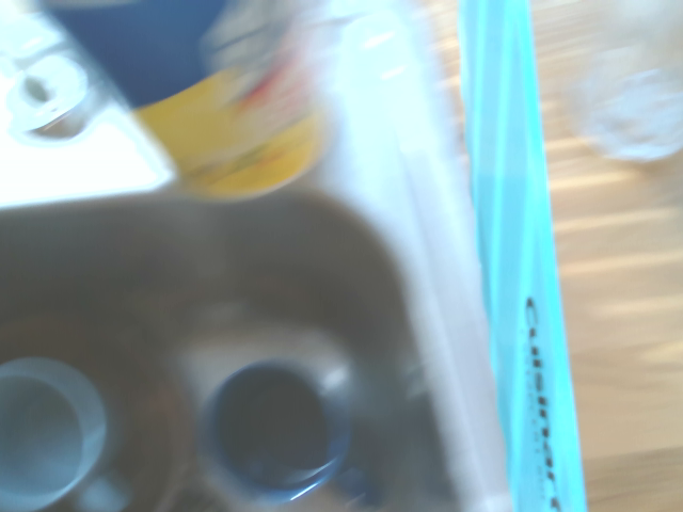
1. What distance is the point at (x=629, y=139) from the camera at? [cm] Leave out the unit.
34.4
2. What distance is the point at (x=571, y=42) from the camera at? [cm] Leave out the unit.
36.2
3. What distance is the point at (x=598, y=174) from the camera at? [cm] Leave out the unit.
34.1
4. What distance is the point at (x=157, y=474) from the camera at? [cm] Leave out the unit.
43.9
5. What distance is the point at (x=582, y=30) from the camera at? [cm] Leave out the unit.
36.4
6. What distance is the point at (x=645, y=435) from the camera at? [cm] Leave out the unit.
30.6
